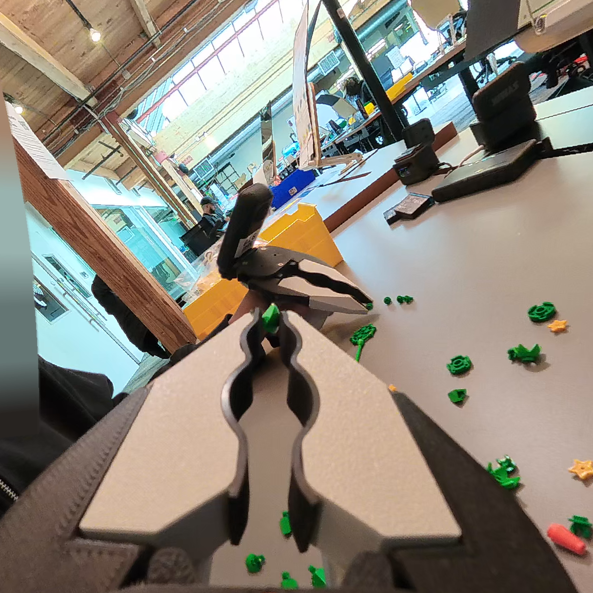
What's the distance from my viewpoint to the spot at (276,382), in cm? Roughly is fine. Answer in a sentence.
The spot at (276,382) lies at roughly 44 centimeters from the camera.
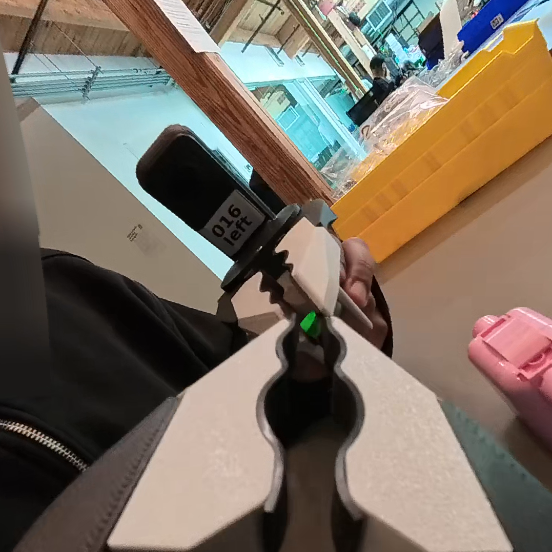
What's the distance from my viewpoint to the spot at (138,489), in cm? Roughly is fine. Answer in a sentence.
The spot at (138,489) lies at roughly 7 centimeters from the camera.
